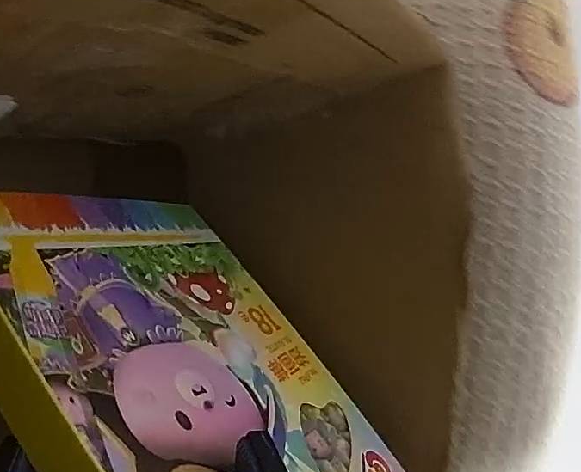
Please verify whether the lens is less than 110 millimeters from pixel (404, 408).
No
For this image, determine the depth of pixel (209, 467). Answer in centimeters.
11.5 centimeters
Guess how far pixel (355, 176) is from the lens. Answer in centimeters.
19.8 centimeters
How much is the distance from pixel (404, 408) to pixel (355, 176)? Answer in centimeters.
9.2 centimeters
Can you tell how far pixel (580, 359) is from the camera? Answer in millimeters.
213 millimeters
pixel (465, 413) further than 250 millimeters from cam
No
